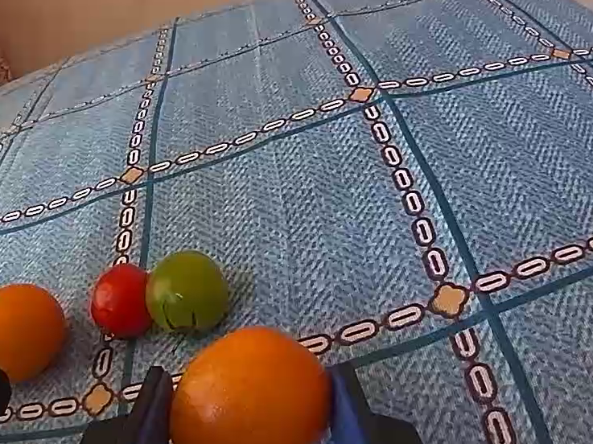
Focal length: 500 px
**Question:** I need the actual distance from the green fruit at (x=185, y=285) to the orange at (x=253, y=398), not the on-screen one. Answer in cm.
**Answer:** 6.5

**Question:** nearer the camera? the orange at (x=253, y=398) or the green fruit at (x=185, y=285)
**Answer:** orange

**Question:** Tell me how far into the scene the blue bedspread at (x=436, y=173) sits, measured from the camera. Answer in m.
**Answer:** 0.190

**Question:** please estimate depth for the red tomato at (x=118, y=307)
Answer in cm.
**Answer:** 17.2

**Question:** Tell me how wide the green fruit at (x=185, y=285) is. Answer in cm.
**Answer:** 2.8

